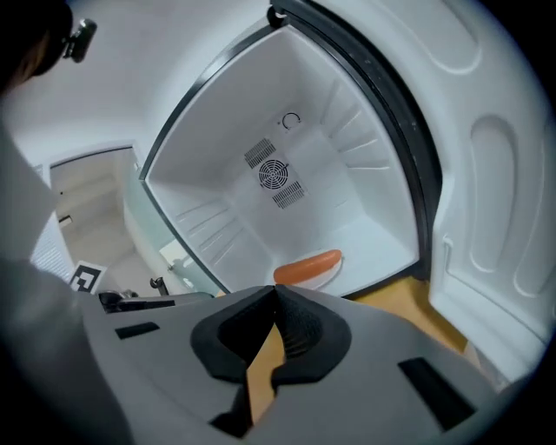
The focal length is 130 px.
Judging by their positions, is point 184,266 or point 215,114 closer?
point 215,114

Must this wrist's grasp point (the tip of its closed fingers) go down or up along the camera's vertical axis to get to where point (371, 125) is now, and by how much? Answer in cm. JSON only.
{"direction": "up", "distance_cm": 17.0}

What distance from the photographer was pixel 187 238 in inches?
9.56

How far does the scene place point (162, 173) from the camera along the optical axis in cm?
21.6

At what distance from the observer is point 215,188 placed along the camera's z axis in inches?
15.45

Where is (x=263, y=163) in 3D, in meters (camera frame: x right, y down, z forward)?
(-0.038, -0.163, 0.356)

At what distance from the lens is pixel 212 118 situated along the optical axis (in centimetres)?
18.7

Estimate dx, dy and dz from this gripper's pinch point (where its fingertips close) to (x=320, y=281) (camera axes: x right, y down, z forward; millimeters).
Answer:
(101, 78, 155)

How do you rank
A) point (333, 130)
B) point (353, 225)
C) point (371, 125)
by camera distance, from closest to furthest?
1. point (371, 125)
2. point (333, 130)
3. point (353, 225)

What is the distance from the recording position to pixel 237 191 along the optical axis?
40.3 cm

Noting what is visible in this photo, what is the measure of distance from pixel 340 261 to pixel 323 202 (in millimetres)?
174

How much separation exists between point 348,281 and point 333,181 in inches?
10.04

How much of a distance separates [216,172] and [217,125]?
0.190m

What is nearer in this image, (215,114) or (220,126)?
(215,114)

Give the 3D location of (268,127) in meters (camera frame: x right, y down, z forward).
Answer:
(-0.022, -0.256, 0.314)

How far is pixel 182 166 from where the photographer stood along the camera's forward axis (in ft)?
0.820

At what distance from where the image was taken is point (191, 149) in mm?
226

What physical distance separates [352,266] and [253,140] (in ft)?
1.326

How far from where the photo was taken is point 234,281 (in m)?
0.289

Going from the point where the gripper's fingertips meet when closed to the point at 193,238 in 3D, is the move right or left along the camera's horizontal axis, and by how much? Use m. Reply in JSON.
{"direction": "left", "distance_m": 0.173}

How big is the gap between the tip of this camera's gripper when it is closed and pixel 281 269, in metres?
0.217

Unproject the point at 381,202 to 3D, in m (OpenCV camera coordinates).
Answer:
(0.205, -0.037, 0.215)

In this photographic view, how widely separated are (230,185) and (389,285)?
1.603 ft

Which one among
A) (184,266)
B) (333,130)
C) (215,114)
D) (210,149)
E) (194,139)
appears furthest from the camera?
(184,266)

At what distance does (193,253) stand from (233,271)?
0.342ft

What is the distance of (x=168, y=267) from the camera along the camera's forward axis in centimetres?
148.4

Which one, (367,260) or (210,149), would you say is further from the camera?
(210,149)
